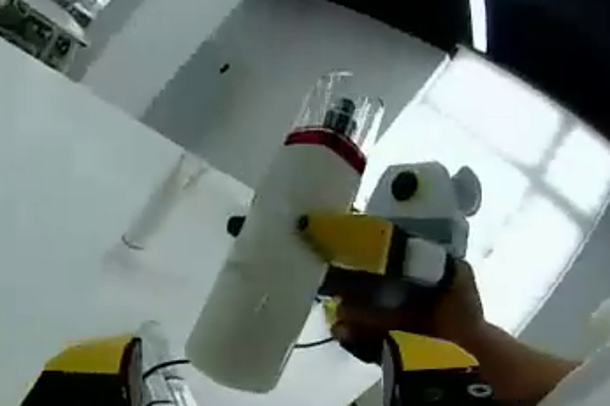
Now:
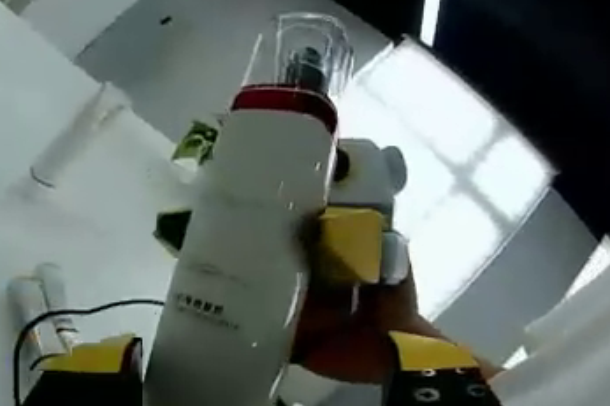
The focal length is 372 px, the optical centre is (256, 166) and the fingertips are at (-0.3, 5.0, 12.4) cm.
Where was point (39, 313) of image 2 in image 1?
[150, 366]
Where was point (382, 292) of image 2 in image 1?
[436, 301]
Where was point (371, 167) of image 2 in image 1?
[438, 185]
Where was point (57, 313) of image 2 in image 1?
[165, 365]
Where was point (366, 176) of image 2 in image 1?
[433, 194]
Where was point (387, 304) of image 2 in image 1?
[442, 313]
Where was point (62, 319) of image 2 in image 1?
[169, 369]
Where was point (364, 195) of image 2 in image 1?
[430, 211]
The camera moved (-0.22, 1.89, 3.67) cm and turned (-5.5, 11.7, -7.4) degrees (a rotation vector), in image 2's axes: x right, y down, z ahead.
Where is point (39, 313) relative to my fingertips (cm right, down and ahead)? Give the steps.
Same point in image 1: (150, 366)
Lens distortion: too large to triangulate
Depth ≈ 27.2 cm
Right of the camera ≈ -19.4 cm
Down from the camera ≈ 13.1 cm
Offset = (right, down, depth) - fingertips = (-19.4, 13.1, 27.2) - (-0.3, 5.0, 12.4) = (-19.1, 8.1, 14.8) cm
Between the fingers? no
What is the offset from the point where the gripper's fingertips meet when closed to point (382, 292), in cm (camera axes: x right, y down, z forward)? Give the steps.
Same point in image 1: (436, 301)
Lens distortion: too large to triangulate
Depth ≈ 21.9 cm
Right of the camera ≈ 8.0 cm
Down from the camera ≈ 8.0 cm
Offset = (right, down, depth) - fingertips = (8.0, 8.0, 21.9) - (-0.3, 5.0, 12.4) = (8.3, 3.0, 9.5) cm
Between the fingers? no
